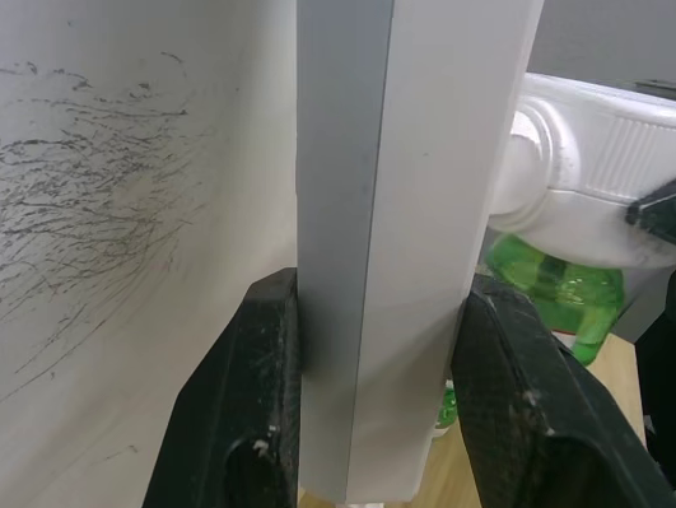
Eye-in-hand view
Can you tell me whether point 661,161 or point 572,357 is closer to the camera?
point 572,357
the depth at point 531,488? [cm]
6.3
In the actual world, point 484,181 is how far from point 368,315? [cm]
2.7
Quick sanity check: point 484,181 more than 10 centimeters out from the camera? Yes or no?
no
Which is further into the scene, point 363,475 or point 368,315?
point 363,475
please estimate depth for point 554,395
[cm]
6.2
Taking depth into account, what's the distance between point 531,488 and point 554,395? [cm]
1.2
